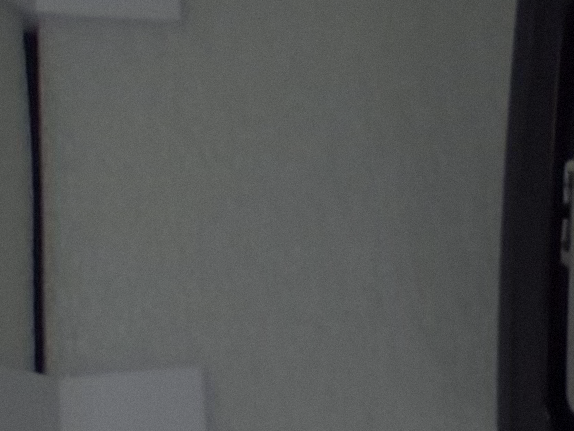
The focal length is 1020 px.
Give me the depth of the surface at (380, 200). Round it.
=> That's 51 cm.
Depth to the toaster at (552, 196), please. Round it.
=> It's roughly 41 cm from the lens.
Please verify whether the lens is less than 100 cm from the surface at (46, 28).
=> Yes.
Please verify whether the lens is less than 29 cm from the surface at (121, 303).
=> No.
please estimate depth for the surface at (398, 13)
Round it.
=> Maybe 53 cm.
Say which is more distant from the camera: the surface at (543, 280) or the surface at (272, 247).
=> The surface at (272, 247).
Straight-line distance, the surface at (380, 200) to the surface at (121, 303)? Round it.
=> They're about 13 cm apart.
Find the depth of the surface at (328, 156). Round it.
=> Roughly 51 cm from the viewpoint.
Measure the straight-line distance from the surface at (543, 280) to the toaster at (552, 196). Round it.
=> I get 4 cm.
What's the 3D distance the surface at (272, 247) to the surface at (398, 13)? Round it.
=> approx 14 cm
